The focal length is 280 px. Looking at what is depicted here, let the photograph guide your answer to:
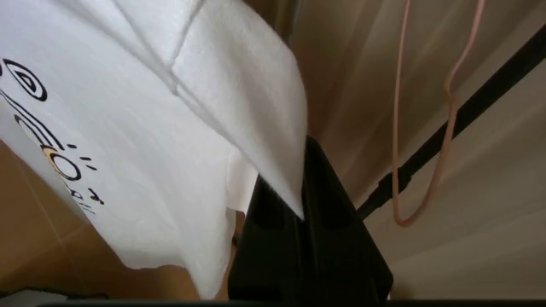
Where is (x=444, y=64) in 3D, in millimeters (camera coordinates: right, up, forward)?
(327, 168, 505)

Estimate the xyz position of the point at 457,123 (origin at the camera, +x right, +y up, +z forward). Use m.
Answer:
(0.229, 0.038, 0.330)

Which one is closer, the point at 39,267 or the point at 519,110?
the point at 519,110

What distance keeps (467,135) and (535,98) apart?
0.397 feet

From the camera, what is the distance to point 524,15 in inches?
15.20

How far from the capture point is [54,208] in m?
1.042

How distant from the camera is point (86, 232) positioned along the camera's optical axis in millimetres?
1011

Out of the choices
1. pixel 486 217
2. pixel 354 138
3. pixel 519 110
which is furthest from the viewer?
pixel 354 138

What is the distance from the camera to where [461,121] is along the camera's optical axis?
324 mm

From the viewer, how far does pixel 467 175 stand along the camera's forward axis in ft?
1.900

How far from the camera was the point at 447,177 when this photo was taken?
2.028 ft

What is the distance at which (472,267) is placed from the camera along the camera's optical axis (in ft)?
2.295

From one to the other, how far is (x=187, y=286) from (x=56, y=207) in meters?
0.592

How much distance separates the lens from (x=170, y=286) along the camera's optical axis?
96.7 centimetres

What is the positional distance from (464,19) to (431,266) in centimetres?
69.4

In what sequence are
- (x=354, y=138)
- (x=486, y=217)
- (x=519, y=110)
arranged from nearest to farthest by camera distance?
(x=519, y=110), (x=486, y=217), (x=354, y=138)

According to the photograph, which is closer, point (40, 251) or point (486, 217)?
point (486, 217)

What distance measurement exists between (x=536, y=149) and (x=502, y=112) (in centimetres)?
8.4

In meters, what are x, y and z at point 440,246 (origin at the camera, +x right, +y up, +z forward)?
(0.471, -0.256, 0.745)

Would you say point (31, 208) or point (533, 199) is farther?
point (31, 208)

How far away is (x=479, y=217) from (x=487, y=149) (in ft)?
0.593

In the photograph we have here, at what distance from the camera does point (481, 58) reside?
450 millimetres

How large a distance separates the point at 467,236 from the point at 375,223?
0.948 feet
